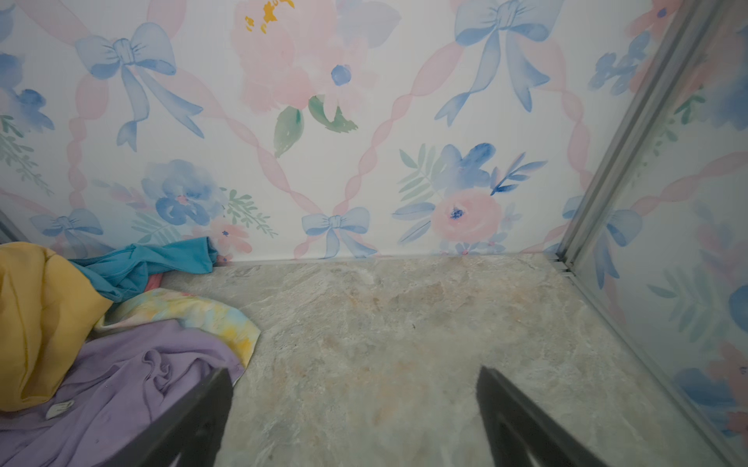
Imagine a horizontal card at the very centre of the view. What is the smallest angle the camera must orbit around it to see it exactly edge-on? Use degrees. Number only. 37
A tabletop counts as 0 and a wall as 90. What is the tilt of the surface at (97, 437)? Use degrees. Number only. 7
